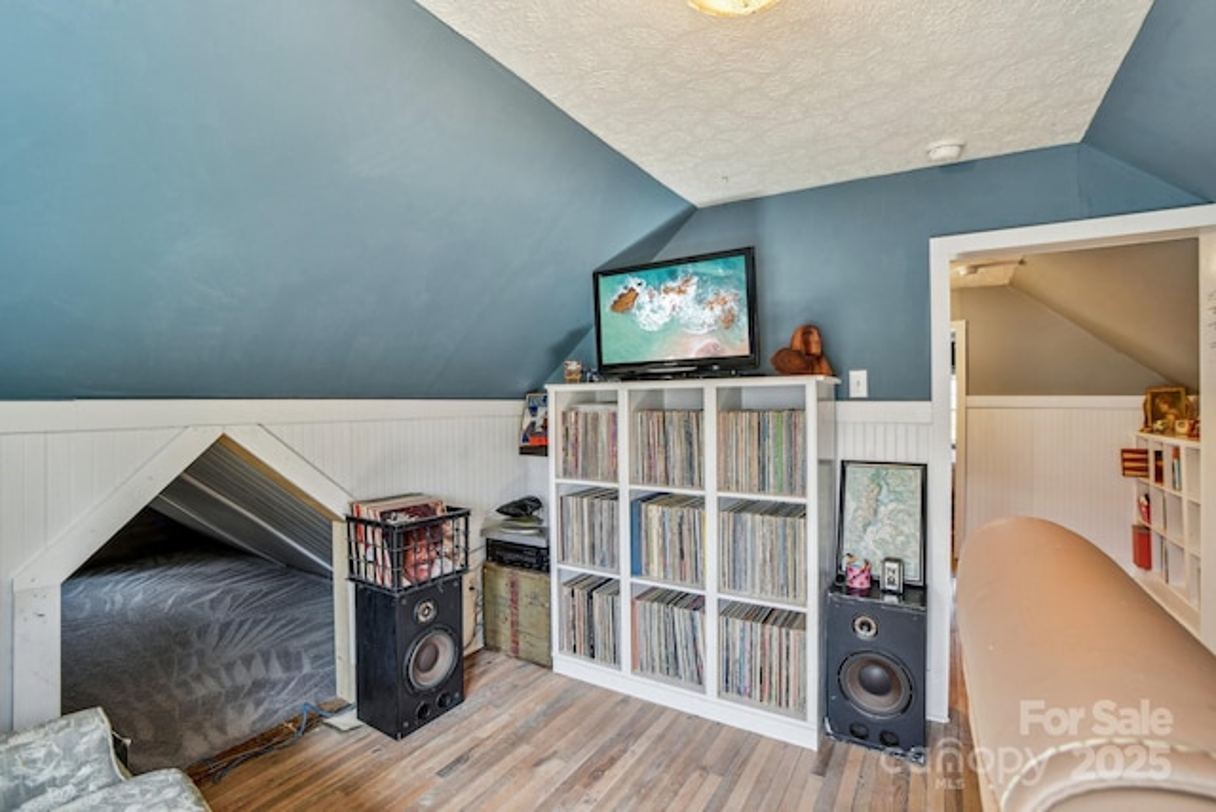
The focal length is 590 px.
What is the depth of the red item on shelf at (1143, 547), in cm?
338.5
